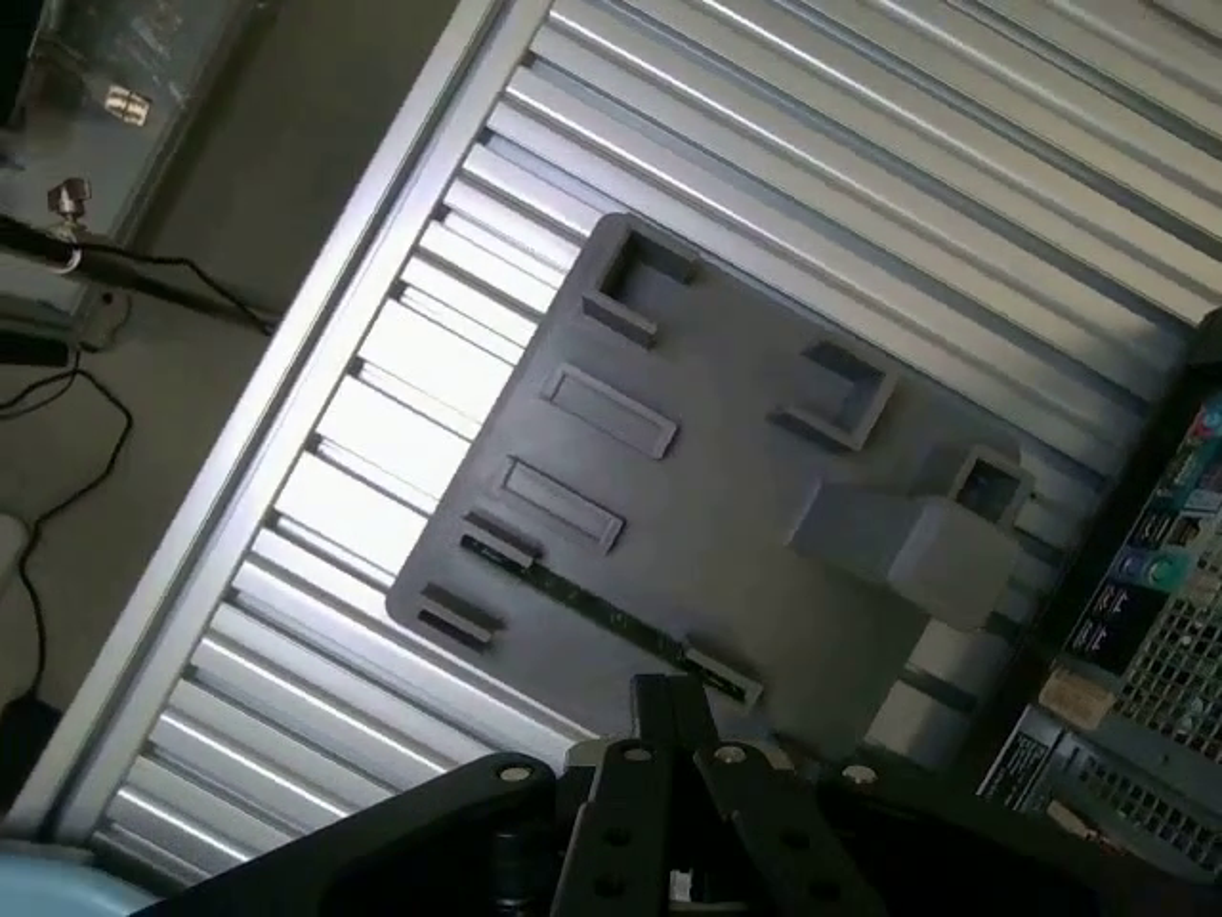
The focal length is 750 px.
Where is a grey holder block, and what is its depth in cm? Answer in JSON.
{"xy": [927, 549], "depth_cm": 19.6}
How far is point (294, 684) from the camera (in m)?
0.343
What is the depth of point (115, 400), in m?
1.215
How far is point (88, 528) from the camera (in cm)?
121.6
